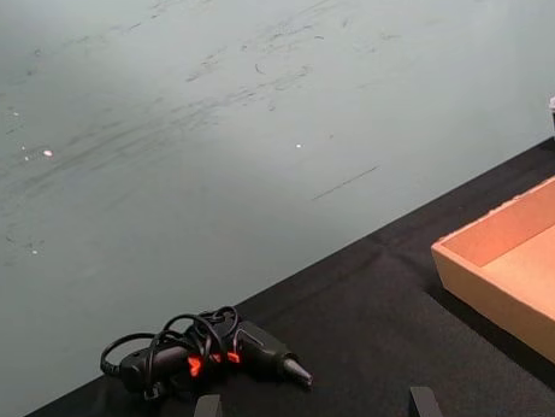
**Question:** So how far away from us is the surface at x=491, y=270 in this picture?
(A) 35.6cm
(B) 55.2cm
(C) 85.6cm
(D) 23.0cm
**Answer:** A

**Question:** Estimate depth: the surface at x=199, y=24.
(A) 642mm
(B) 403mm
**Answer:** A

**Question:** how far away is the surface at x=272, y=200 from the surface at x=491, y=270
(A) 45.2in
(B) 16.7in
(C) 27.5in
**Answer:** B

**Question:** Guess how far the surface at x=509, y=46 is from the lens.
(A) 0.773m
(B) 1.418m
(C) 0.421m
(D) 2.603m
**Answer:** A

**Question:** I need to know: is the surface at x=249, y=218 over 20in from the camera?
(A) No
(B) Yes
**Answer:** B

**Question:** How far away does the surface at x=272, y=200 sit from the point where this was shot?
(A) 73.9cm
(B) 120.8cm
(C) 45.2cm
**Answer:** A

